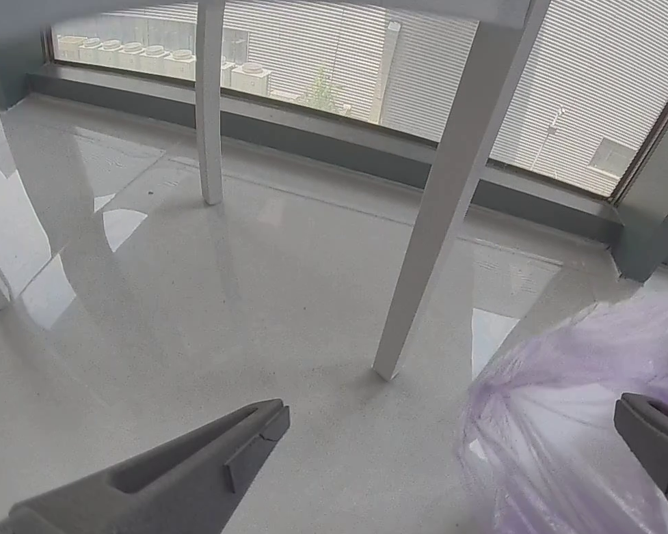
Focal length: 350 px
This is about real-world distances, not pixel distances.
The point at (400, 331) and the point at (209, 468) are 10 inches apart.
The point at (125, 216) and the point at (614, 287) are 32 inches apart.
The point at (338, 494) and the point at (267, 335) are 7 inches apart.
